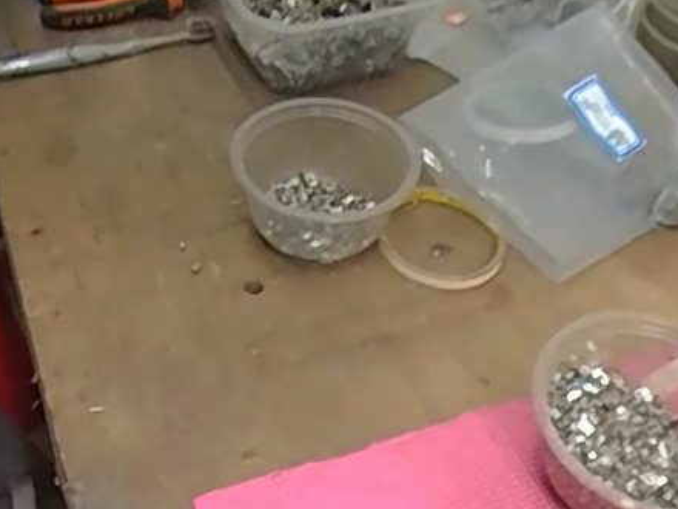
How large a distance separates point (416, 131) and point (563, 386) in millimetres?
248

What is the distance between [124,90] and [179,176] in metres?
0.109

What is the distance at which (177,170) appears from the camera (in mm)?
622

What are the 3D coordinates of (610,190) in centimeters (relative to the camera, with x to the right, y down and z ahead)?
(18.7, -4.4, 63.5)

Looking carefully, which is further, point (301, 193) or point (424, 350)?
point (301, 193)

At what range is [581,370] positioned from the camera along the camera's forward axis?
47.0cm

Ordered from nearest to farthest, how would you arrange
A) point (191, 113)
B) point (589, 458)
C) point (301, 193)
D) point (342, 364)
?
1. point (589, 458)
2. point (342, 364)
3. point (301, 193)
4. point (191, 113)

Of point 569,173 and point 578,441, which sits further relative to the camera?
point 569,173

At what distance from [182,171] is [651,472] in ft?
1.171

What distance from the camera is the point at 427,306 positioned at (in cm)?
55.5

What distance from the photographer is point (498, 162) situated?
24.11 inches

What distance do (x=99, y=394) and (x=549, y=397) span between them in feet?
0.788

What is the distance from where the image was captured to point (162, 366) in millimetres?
507

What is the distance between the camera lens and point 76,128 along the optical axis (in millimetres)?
628

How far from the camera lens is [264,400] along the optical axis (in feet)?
1.621

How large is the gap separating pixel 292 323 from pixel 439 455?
0.395 feet

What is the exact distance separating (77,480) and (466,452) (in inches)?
7.95

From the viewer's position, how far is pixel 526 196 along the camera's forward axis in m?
0.607

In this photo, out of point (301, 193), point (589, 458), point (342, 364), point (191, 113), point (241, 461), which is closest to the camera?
point (589, 458)

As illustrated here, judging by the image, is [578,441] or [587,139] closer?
[578,441]

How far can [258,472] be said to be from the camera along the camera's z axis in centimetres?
46.2

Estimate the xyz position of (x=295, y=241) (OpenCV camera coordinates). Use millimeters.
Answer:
(-28, -8, 566)

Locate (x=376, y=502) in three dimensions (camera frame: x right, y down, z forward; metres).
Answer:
(0.019, 0.123, 0.446)
